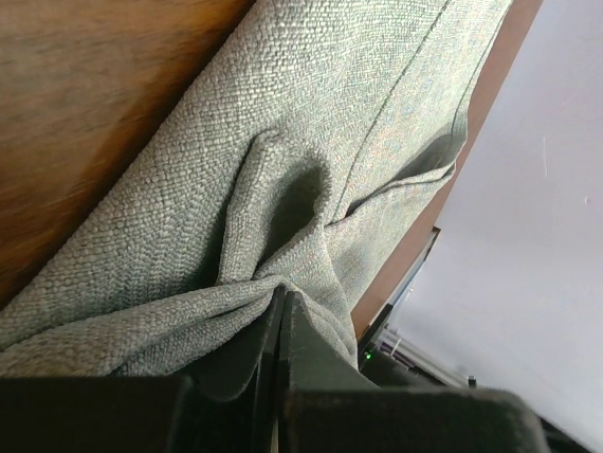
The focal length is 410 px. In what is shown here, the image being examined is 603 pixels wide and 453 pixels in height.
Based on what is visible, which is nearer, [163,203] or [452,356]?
[163,203]

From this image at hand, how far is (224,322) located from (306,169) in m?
0.050

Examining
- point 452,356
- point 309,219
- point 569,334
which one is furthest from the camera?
point 452,356

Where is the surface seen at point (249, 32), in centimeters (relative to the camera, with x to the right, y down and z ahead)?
(-1.0, -3.7, 7.8)

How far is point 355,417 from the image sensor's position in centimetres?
3.1

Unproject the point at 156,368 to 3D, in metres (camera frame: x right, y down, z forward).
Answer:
(-0.030, 0.029, 0.085)

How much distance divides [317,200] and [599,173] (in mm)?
580

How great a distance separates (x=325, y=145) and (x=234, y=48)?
58mm

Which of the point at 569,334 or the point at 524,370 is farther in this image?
the point at 524,370

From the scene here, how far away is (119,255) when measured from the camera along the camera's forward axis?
0.250ft

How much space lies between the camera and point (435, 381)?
2.803 feet

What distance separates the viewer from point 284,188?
0.116 m

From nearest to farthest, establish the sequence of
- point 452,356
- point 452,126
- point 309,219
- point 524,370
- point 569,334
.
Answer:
1. point 309,219
2. point 452,126
3. point 569,334
4. point 524,370
5. point 452,356

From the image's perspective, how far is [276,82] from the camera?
87 millimetres

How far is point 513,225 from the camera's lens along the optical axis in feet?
2.148

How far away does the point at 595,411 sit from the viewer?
0.710m

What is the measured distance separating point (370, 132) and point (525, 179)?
1.792 ft

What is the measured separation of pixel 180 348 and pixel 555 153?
63.0 centimetres

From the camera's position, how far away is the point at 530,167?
1.967 feet

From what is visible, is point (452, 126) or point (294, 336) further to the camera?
point (452, 126)

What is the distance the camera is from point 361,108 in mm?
143

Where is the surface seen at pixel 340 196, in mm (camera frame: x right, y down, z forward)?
(16, -12, 170)

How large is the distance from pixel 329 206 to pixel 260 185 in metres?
0.068
